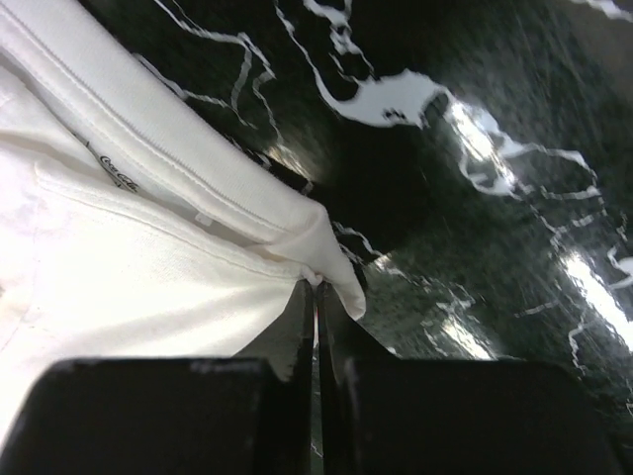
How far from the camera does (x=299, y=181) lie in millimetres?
131

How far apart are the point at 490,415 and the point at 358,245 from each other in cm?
11.0

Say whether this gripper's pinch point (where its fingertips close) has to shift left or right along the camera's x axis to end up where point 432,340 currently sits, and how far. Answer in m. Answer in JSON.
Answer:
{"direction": "right", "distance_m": 0.048}

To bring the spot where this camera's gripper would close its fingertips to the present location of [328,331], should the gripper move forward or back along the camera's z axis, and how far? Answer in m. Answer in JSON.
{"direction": "back", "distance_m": 0.053}

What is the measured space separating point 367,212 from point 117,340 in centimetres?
13.2

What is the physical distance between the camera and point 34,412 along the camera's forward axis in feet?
0.10

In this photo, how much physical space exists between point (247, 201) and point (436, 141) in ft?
0.21

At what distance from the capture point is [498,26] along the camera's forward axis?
0.320ft

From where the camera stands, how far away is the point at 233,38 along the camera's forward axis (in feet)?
0.36

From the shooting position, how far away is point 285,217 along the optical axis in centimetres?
13.2

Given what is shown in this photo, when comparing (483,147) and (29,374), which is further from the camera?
(29,374)

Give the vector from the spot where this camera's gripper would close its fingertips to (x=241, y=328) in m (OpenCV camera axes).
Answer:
(-0.032, 0.017, 0.015)

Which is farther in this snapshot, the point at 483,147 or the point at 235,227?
the point at 235,227

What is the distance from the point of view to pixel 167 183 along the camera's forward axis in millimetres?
130

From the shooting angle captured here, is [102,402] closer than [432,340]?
Yes

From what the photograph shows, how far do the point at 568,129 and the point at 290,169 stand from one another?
3.26 inches

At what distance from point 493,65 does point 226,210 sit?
0.301 feet

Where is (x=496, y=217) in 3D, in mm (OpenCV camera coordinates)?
(57, -8, 126)

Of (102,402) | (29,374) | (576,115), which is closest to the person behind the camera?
(102,402)

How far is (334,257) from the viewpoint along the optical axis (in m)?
0.14

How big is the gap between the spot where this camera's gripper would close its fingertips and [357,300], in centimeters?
1.7

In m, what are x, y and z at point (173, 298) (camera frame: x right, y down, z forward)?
(-0.060, 0.023, 0.158)

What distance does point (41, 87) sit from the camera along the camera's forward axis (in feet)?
0.40

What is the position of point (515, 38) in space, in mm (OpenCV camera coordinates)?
(50, -52, 99)

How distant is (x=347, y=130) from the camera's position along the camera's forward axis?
0.389 feet

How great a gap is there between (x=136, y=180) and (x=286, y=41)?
6.8cm

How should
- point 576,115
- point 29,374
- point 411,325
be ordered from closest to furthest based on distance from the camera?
point 576,115 → point 411,325 → point 29,374
